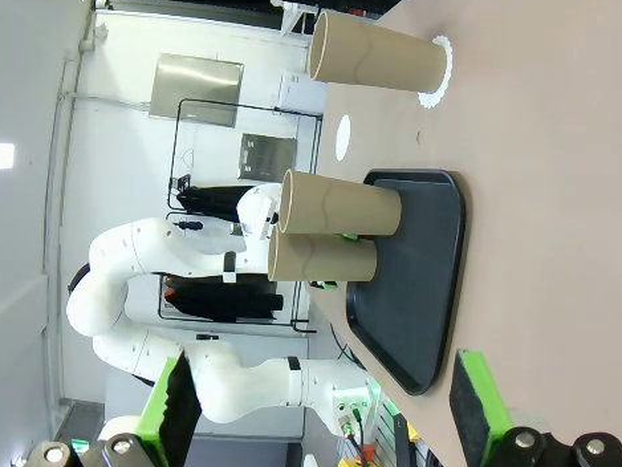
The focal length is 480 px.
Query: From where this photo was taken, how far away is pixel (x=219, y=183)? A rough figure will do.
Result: 420 cm
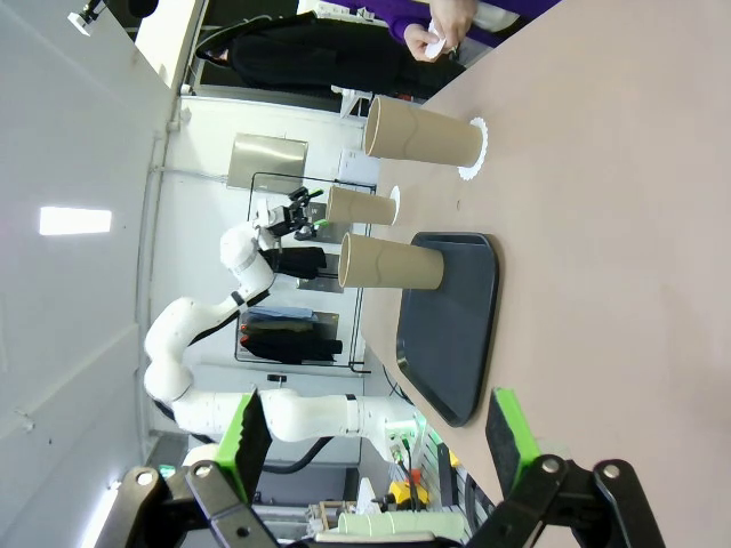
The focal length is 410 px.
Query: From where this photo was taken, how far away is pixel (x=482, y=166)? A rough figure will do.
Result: 55 cm
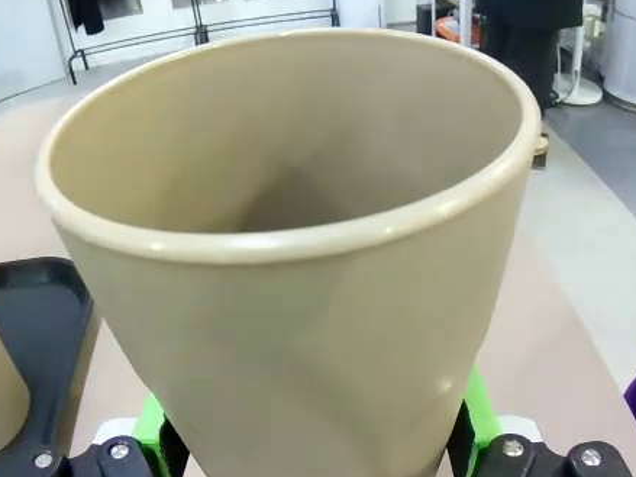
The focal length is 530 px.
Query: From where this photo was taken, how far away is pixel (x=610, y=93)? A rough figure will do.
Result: 249 cm
